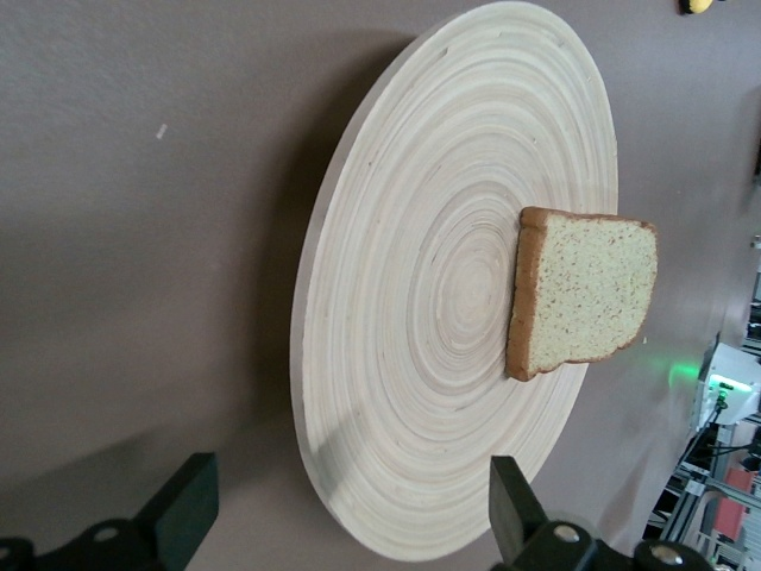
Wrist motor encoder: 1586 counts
How far in front of the tool tip does the plate @ column 416, row 309 sit along the approach axis, ignoring sideways offset in metres? Roughly is fine.
Answer:
0.08 m.
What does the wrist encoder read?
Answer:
1586 counts
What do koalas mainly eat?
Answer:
Eucalyptus leaves
Looking at the gripper, is the plate @ column 416, row 309 off to its left or its right?
Answer:
Right.
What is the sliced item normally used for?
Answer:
Eating
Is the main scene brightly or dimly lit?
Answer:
Fairly dimly lit
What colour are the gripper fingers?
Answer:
Black
